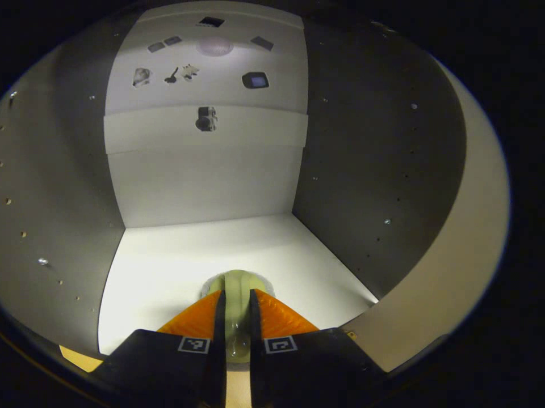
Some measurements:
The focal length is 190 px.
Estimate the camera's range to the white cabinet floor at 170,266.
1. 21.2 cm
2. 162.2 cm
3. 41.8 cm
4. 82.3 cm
1.
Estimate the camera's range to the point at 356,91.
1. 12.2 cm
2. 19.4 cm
2.
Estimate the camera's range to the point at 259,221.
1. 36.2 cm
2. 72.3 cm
1.
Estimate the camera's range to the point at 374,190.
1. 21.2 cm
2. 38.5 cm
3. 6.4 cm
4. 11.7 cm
1.
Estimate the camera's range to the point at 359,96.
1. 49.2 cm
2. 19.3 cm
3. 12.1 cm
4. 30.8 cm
2.
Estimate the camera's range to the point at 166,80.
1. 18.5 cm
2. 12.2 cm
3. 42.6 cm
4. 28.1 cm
1.
